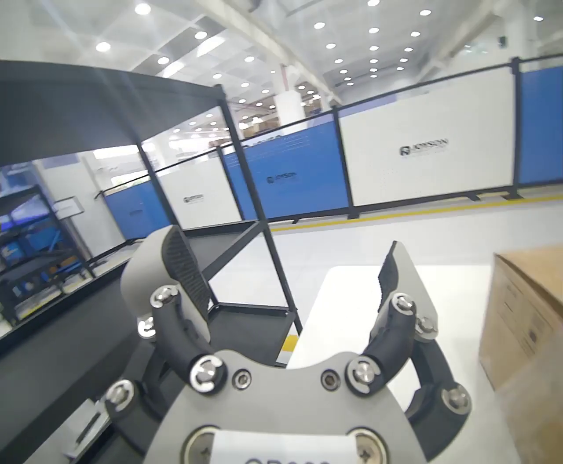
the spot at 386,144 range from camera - 200.0 centimetres
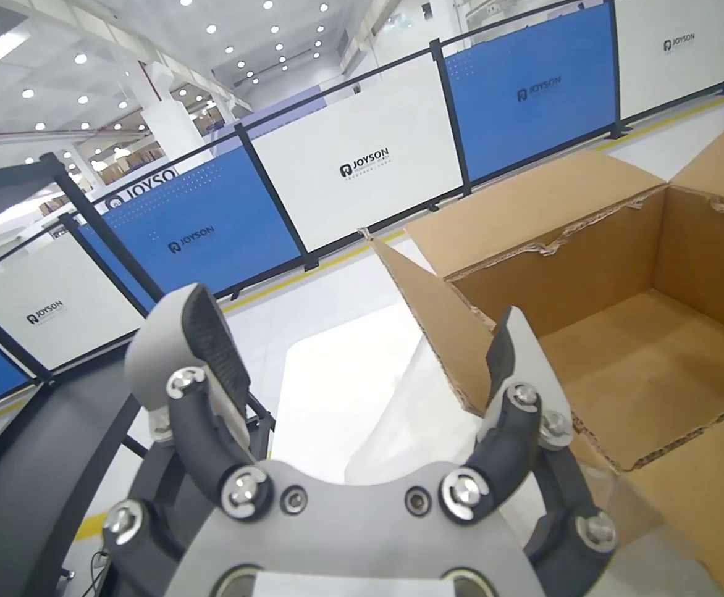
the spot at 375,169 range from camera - 228.4 centimetres
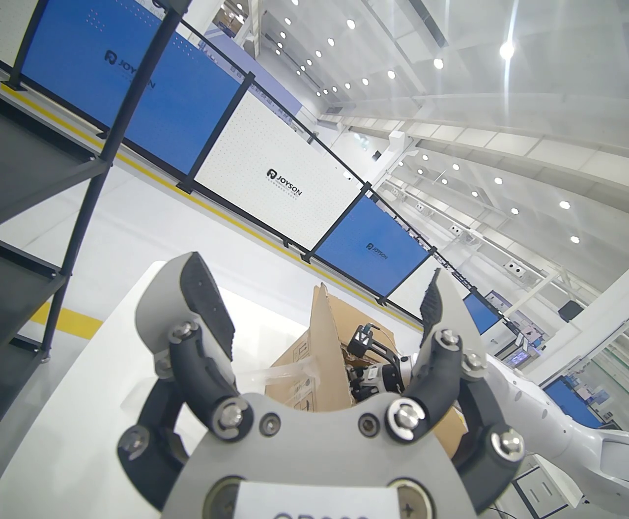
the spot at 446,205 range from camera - 749.5 centimetres
